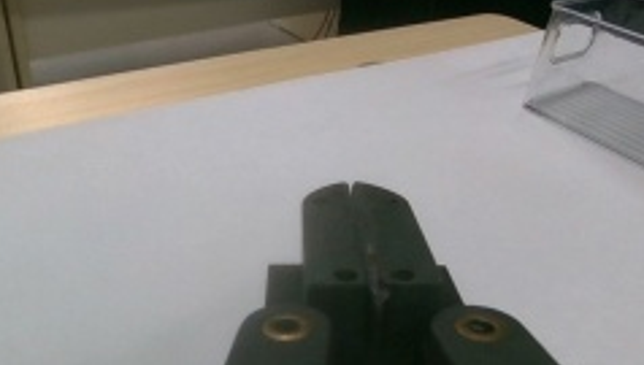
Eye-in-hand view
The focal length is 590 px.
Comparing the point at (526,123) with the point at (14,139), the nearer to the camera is the point at (14,139).
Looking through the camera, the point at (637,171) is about 36 cm away.
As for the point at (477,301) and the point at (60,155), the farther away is the point at (60,155).
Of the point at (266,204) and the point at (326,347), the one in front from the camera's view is the point at (326,347).
